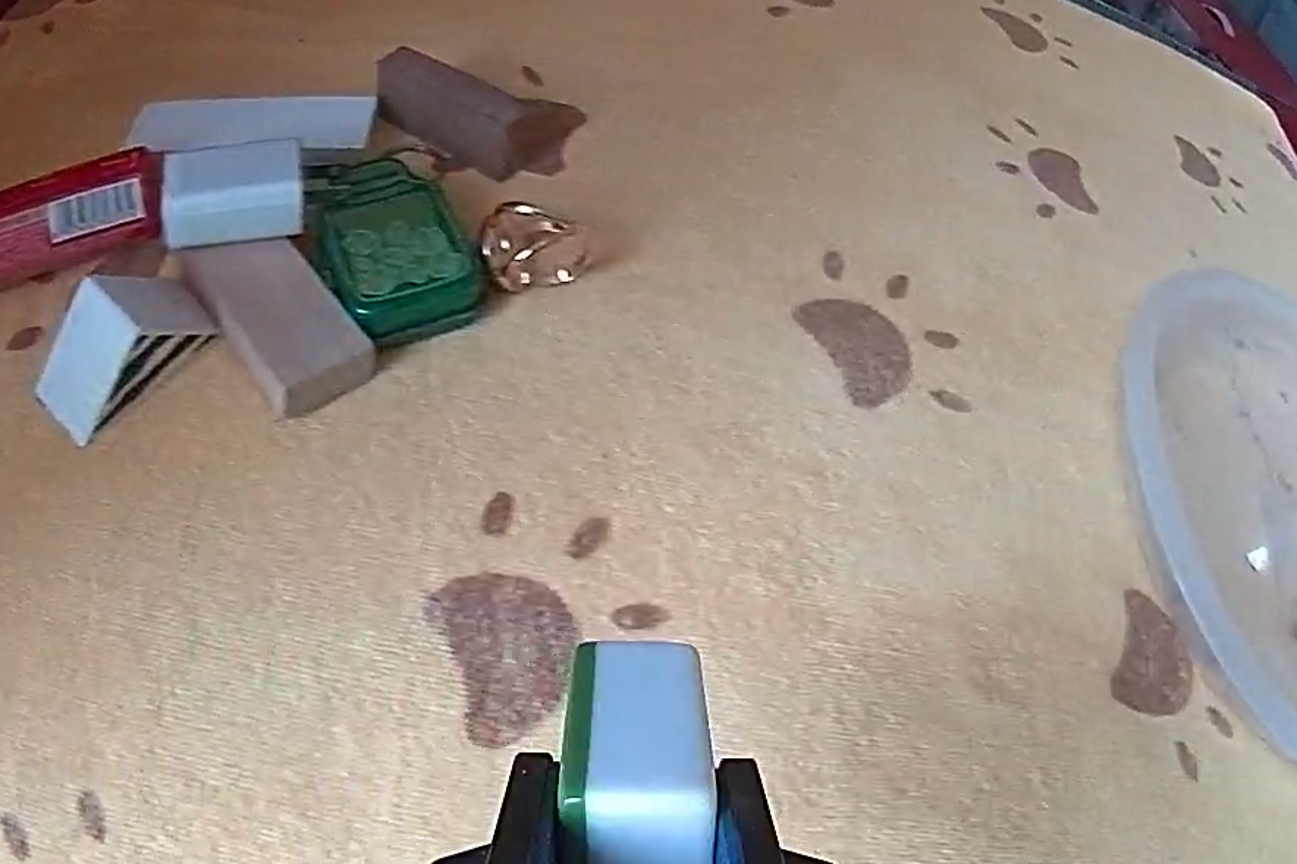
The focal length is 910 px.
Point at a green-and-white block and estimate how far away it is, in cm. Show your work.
Location: (638, 767)
Edges: (559, 795), (715, 795)
Apparent size = 715 − 559 = 156 px
Actual size ≈ 1.9 cm
Distance from the camera = focal length × actual size / apparent size = 910 × 1.9 / 156 = 11.1 cm
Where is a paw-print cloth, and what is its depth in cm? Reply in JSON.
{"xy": [3, 728], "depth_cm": 19.1}
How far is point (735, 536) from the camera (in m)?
0.254
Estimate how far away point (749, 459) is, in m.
0.265
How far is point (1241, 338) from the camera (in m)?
0.349
